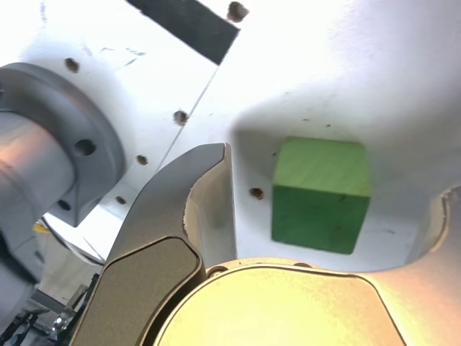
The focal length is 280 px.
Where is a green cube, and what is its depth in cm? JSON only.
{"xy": [321, 194], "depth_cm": 11.8}
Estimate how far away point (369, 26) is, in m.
0.109
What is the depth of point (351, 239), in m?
0.129
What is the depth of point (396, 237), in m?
0.172
